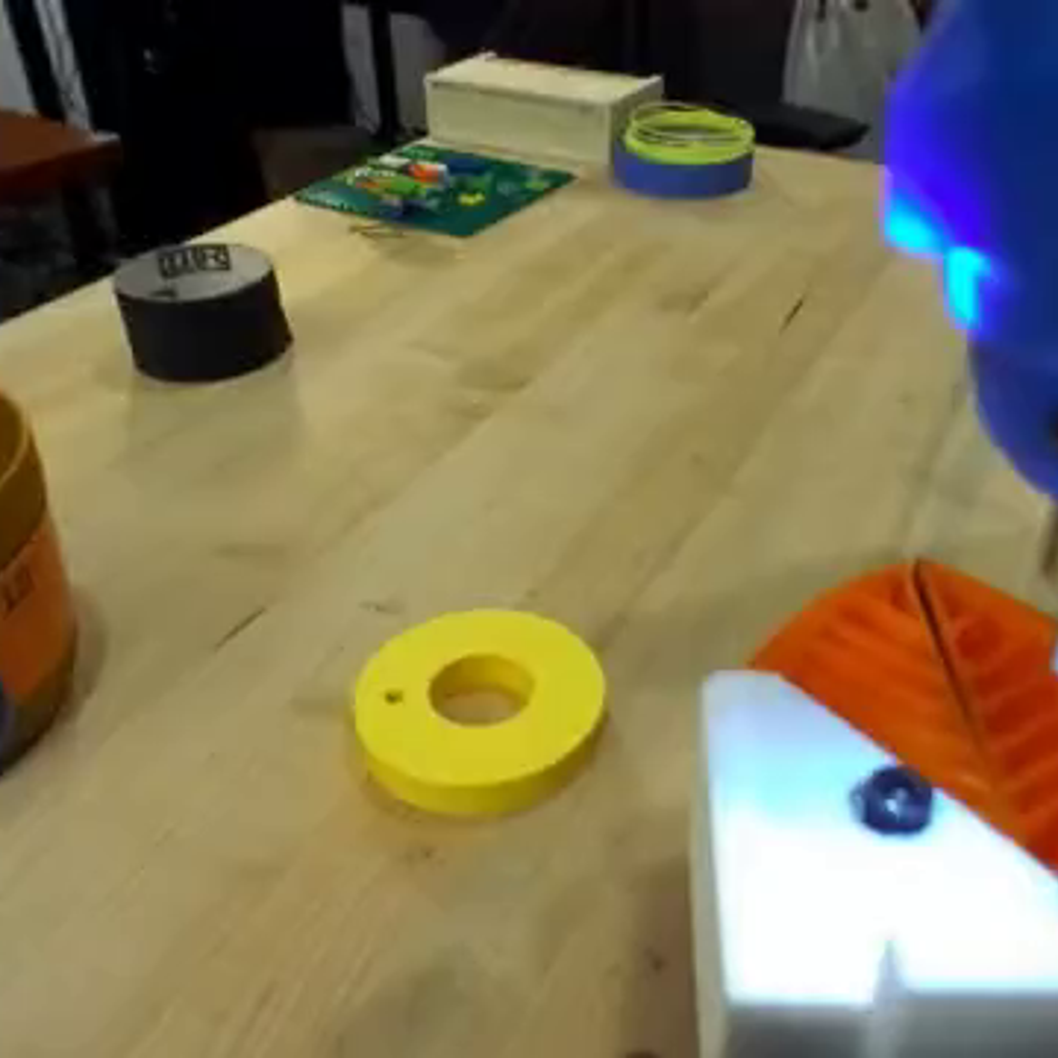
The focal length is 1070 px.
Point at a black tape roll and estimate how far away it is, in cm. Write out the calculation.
Location: (201, 295)
Endpoints: (128, 330), (276, 293)
Size in the image = √((276 - 128)² + (330 - 293)²) = 153 px
Real size ≈ 8.0 cm
Distance = focal length × real size / size in the image = 1070 × 8.0 / 153 = 55.9 cm
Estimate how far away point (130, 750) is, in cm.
37.3
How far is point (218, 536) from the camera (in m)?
0.477
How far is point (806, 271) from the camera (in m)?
0.743
